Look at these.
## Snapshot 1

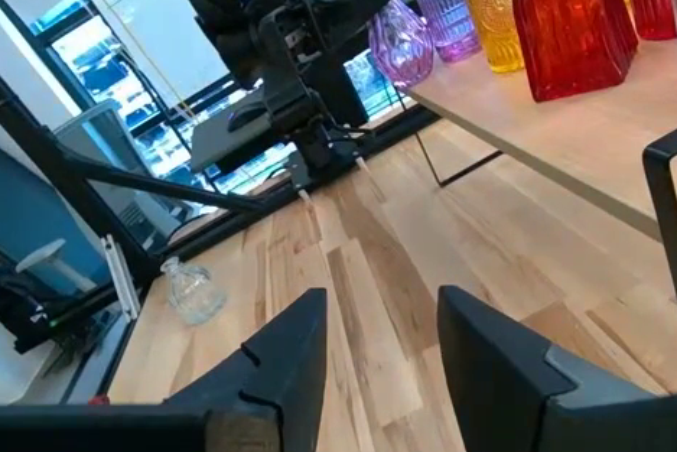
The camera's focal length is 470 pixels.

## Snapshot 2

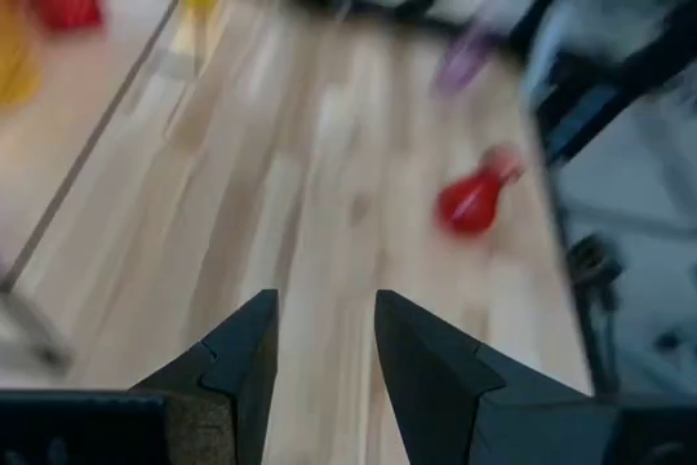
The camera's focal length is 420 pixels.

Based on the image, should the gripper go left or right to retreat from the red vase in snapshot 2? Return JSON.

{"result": "left"}

